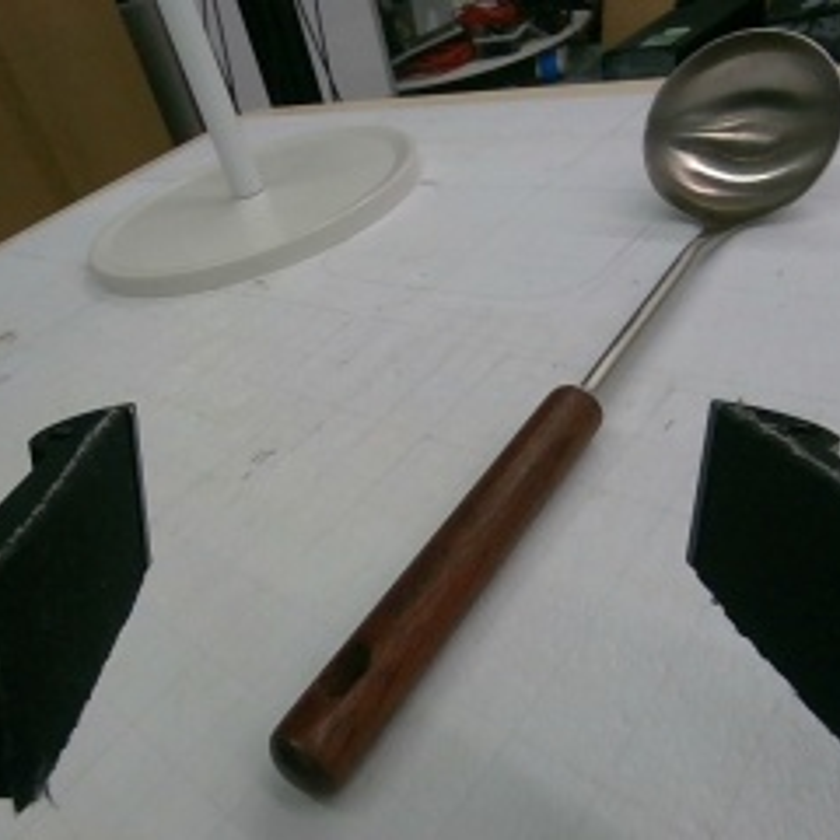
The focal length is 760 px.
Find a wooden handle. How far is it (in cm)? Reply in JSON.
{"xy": [327, 733], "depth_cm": 14.9}
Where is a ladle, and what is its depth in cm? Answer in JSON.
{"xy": [743, 131], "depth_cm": 28.4}
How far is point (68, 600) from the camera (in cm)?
7.9
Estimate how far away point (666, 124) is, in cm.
29.6
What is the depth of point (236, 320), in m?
0.347
